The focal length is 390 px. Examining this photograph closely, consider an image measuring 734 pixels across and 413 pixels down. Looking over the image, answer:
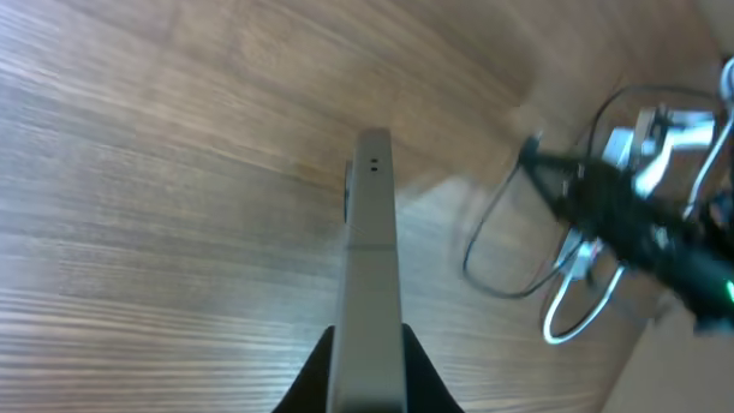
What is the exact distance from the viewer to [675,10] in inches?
19.54

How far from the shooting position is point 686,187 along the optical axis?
2.228 feet

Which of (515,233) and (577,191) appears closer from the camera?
(577,191)

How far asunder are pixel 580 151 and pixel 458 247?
21.2 centimetres

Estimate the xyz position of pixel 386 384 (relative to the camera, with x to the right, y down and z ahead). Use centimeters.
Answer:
(0.3, 3.0, 6.4)

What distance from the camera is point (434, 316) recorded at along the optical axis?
0.438 metres

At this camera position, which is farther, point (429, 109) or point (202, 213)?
point (429, 109)

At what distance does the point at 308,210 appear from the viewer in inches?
12.51

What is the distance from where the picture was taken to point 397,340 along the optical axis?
2.80 inches

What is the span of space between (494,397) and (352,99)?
0.485 m

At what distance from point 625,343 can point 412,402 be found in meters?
0.890

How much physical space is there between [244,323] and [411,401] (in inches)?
11.38

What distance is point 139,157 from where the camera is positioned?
9.69 inches

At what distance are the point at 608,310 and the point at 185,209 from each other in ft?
2.280

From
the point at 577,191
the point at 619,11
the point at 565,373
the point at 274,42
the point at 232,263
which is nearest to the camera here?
the point at 274,42

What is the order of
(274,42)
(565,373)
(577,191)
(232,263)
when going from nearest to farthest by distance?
1. (274,42)
2. (232,263)
3. (577,191)
4. (565,373)

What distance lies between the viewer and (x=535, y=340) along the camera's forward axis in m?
0.570

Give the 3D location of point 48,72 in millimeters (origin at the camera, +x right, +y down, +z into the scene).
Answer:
(-175, -74, 212)

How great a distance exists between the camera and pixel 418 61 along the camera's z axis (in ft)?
1.075

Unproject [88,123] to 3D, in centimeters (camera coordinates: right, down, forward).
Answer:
(-16.4, -4.9, 22.7)

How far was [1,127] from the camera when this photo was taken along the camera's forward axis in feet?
0.686

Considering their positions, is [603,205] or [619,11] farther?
[619,11]

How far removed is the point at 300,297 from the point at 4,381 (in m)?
0.200
